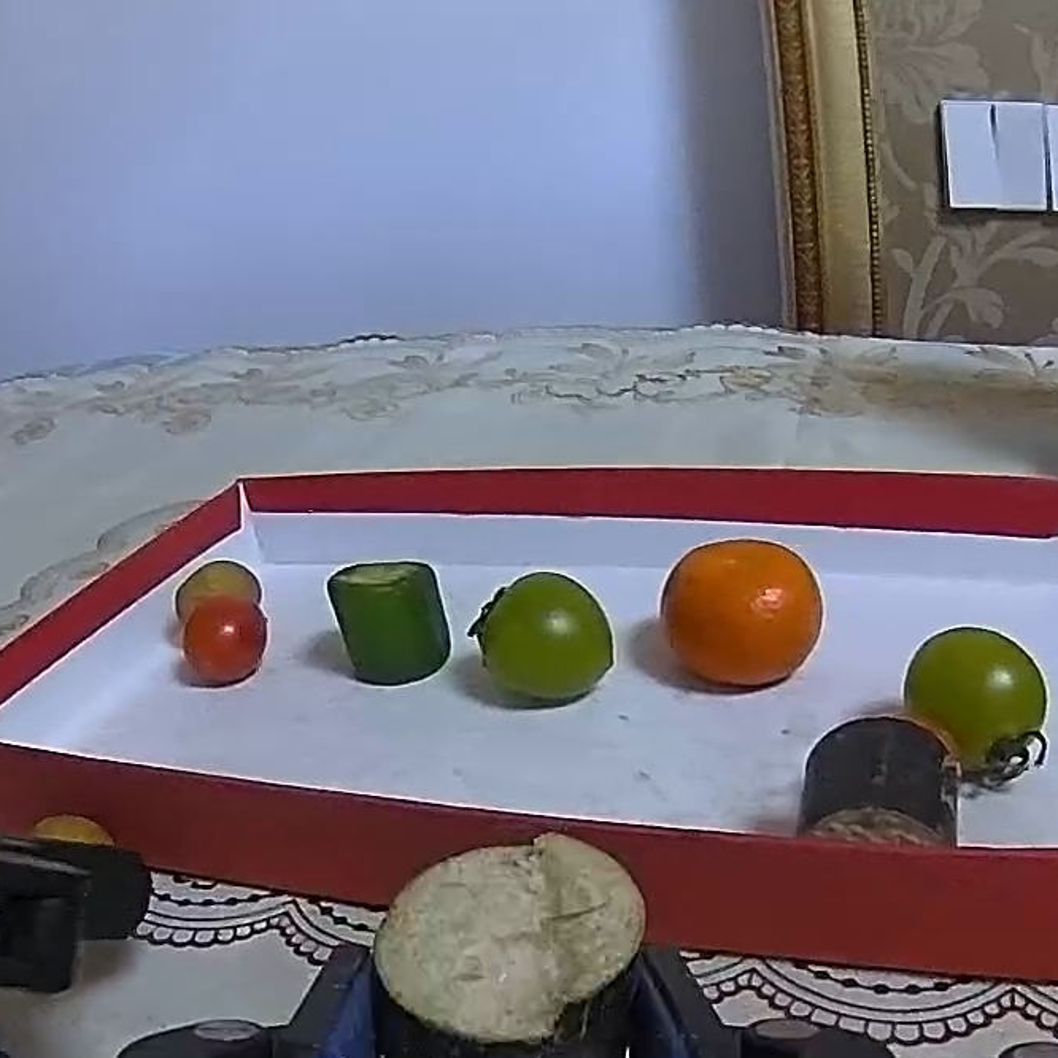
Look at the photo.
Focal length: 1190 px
Suppose the tiny red fruit at pixel (229, 631) is to be moved into the green tomato at pixel (547, 639)'s column of the photo. Is the needed shift toward the right? Answer in JSON. -> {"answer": "yes"}
If a laser pointer's dot moved from the green tomato at pixel (547, 639) to the tiny red fruit at pixel (229, 631) on a screen displaying this picture, would it travel left or right? Answer in JSON. -> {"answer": "left"}
Which way should a virtual pan shift the view, left or right, so that the red tray at pixel (353, 818) drifts toward the centre? Answer in JSON. -> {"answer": "left"}
